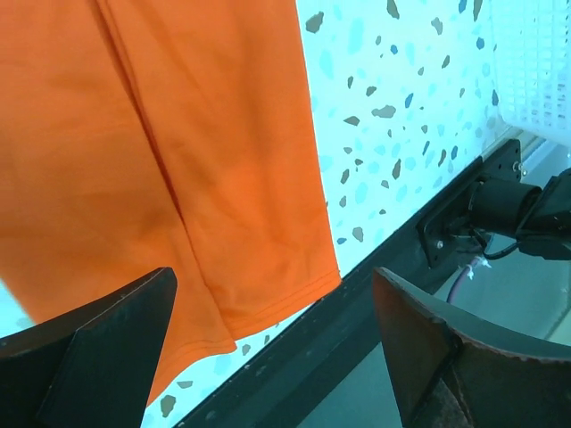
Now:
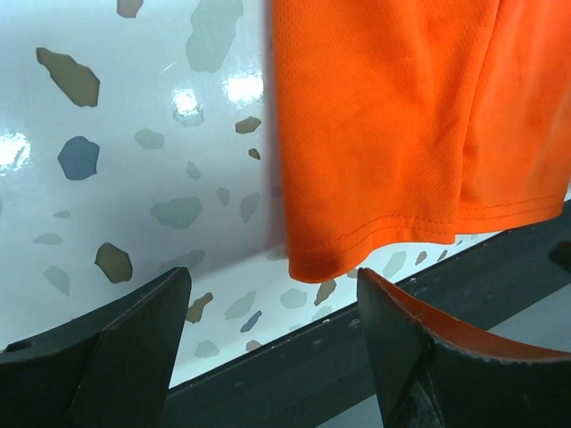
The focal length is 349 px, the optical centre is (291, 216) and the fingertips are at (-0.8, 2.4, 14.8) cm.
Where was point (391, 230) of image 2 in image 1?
[190, 353]
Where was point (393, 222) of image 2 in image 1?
[189, 348]
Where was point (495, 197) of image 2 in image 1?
[263, 302]
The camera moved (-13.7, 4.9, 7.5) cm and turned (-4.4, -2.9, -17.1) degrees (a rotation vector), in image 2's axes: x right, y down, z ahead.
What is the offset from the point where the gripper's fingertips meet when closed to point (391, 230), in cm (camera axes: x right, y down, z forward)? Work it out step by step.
Same point in image 1: (190, 353)
Lens distortion: small
Without the rotation = (190, 353) rotated by (4.4, 2.9, 17.1) degrees = (180, 290)
Parallax in x = 180 − 391 = -211 px
Pixels from centre = 180 − 291 = -111 px
Depth = (focal length × move right − pixels from centre × move ahead) ÷ parallax = (349 × (-13.7) − (-111) × 7.5) ÷ (-211) = (-4781.3 − (-832.5)) ÷ (-211) = -3948.8 ÷ (-211) = 18.7 cm
Right of the camera = (x − centre x) × depth ÷ focal length = (391 − 291) × 18.7 ÷ 349 = 5.4 cm
Down from the camera = (y − centre y) × depth ÷ focal length = (230 − 216) × 18.7 ÷ 349 = 0.8 cm
Offset = (right, down, depth) − fingertips = (5.4, 0.8, 18.7) − (-0.8, 2.4, 14.8) = (6.2, -1.6, 3.9) cm
Between the fingers? no
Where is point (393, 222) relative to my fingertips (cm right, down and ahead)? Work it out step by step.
Same point in image 1: (189, 348)
Lens distortion: small
Without the rotation = (189, 348) rotated by (4.4, 2.9, 17.1) degrees = (181, 285)
Parallax in x = 181 − 393 = -212 px
Pixels from centre = 181 − 291 = -110 px
Depth = (focal length × move right − pixels from centre × move ahead) ÷ parallax = (349 × (-13.7) − (-110) × 7.5) ÷ (-212) = (-4781.3 − (-825)) ÷ (-212) = -3956.3 ÷ (-212) = 18.7 cm
Right of the camera = (x − centre x) × depth ÷ focal length = (393 − 291) × 18.7 ÷ 349 = 5.5 cm
Down from the camera = (y − centre y) × depth ÷ focal length = (222 − 216) × 18.7 ÷ 349 = 0.3 cm
Offset = (right, down, depth) − fingertips = (5.5, 0.3, 18.7) − (-0.8, 2.4, 14.8) = (6.3, -2.1, 3.9) cm
Between the fingers? no
